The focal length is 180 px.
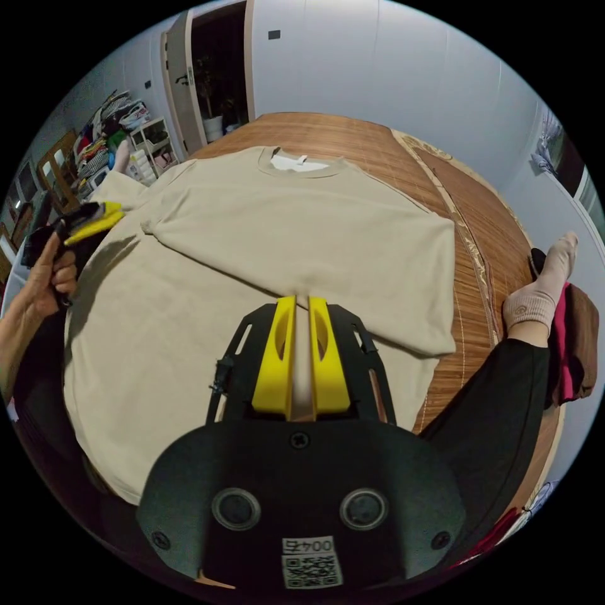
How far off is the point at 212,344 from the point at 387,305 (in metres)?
0.193

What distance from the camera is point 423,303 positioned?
175 millimetres

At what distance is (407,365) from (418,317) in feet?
0.173

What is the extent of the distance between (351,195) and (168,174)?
0.441 metres

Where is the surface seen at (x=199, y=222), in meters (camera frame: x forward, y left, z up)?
(0.220, 0.156, 0.125)

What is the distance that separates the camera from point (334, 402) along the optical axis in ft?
0.202

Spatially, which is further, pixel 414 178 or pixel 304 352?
pixel 414 178

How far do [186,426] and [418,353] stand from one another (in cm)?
26.3

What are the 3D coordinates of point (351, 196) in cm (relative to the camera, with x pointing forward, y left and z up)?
(26.5, -8.3, 19.0)

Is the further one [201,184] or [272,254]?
[201,184]

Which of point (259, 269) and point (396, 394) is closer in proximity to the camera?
point (396, 394)

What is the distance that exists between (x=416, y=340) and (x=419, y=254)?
0.420 feet

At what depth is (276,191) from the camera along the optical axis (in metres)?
0.259

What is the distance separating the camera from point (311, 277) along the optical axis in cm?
19.1

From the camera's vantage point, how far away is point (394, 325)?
162 mm

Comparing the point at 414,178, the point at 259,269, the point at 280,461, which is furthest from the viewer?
the point at 414,178

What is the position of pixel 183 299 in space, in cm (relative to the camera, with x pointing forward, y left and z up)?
(18.6, 14.7, 0.8)

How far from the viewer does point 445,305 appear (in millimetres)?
163

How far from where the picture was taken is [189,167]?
30.2 centimetres

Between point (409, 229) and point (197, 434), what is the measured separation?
0.318 meters

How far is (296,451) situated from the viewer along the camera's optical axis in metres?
0.042

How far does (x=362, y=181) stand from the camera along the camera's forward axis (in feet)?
0.974

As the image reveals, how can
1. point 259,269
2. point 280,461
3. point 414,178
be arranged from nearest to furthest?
point 280,461
point 259,269
point 414,178
